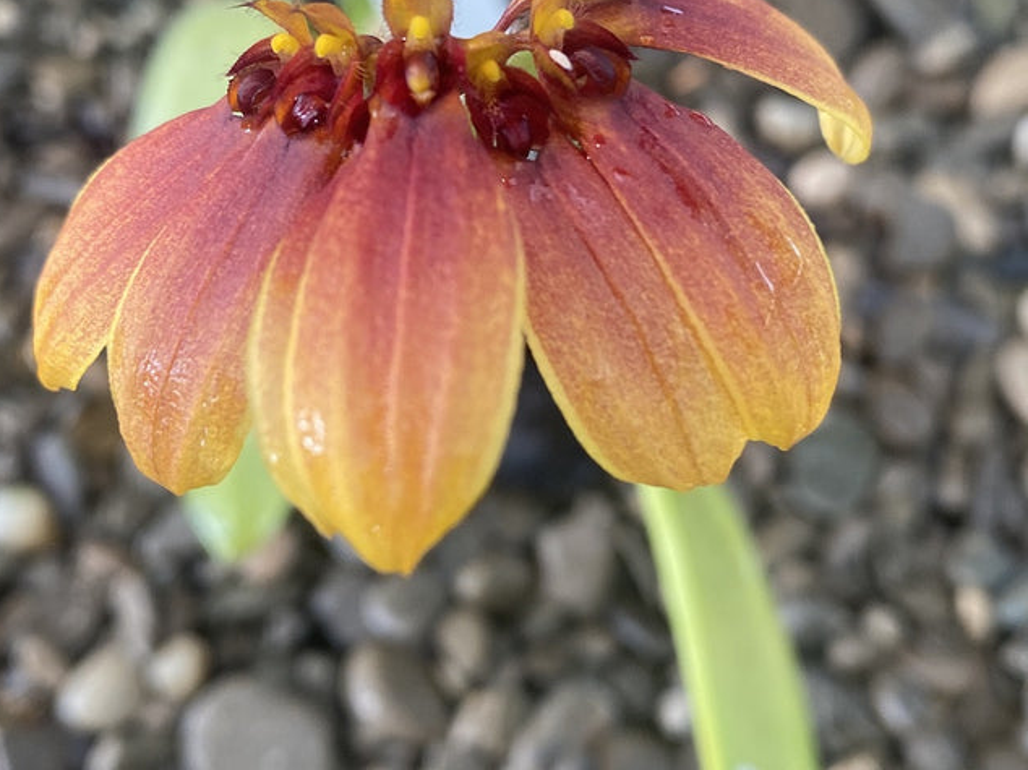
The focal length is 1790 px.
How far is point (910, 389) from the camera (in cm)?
19.2
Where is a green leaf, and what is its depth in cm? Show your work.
Position in the image: (158, 102)
Edges: (192, 5), (235, 555)
Span in pixels = √((235 - 192)² + (555 - 5)²) = 552 px
True span ≈ 5.4 cm
Depth = focal length × true span / span in pixels = 1790 × 5.4 / 552 = 17.5 cm
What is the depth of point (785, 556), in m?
0.185
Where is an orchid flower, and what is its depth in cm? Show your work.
Position in the image: (456, 253)
Edges: (41, 331), (865, 156)
Span in pixels = √((865 - 41)² + (331 - 156)²) = 842 px
True span ≈ 5.6 cm
Depth = focal length × true span / span in pixels = 1790 × 5.6 / 842 = 11.9 cm
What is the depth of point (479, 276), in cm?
11.3
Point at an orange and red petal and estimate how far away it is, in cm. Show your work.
Position in the image: (394, 341)
Edges: (362, 555), (440, 101)
Span in pixels = √((440 - 362)² + (555 - 101)²) = 461 px
True span ≈ 2.9 cm
Depth = focal length × true span / span in pixels = 1790 × 2.9 / 461 = 11.3 cm
